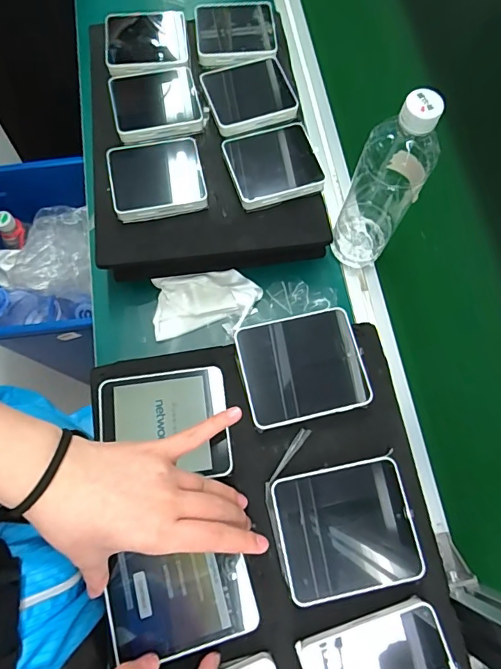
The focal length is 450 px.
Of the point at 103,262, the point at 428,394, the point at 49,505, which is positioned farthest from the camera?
the point at 428,394

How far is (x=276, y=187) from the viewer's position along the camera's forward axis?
1.622ft

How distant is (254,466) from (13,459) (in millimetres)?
175

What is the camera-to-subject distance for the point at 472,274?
0.57 meters

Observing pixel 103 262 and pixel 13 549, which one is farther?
pixel 103 262

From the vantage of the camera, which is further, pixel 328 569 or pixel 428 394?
pixel 428 394

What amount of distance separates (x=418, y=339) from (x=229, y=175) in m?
0.32

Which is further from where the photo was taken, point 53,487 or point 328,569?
point 328,569

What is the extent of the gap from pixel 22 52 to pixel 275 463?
1022mm

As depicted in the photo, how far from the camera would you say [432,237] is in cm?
56.6

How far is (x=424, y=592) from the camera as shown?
0.34 meters

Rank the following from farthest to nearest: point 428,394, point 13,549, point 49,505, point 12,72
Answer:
1. point 12,72
2. point 428,394
3. point 13,549
4. point 49,505

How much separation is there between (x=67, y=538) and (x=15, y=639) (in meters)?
0.08

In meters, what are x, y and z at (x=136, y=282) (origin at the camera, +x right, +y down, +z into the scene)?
(-0.134, -0.061, 0.532)

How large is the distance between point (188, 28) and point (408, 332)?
1.605 feet

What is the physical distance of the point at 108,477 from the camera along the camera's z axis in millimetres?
276

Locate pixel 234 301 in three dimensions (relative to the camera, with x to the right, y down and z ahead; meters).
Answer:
(-0.019, -0.039, 0.523)

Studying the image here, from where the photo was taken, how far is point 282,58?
57.0 cm

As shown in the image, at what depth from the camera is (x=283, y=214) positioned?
496mm

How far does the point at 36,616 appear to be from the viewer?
303mm

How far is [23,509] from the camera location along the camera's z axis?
0.26m

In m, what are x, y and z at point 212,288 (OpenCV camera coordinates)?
(-0.044, -0.054, 0.533)

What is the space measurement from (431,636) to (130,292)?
17.06 inches
